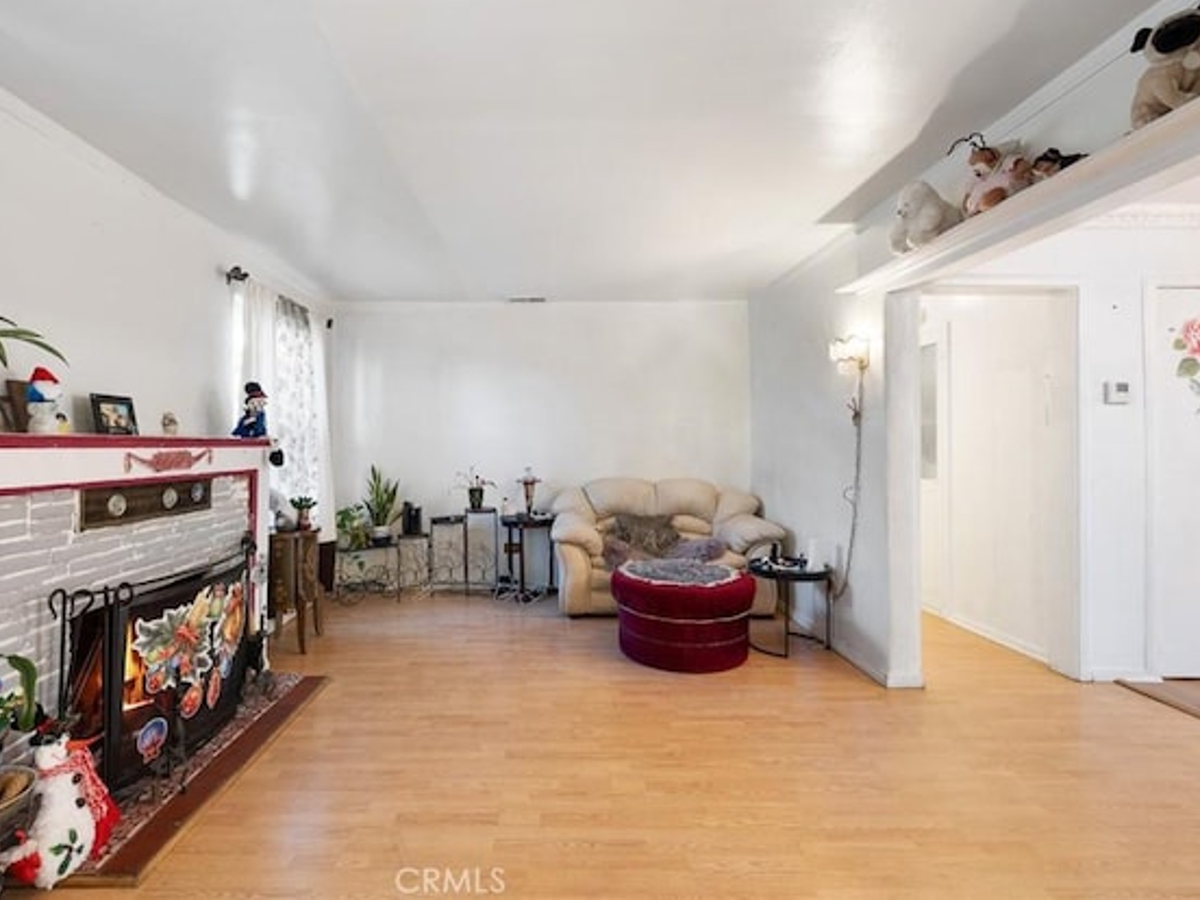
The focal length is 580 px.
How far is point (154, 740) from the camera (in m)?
2.256
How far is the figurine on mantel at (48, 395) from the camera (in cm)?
205.9
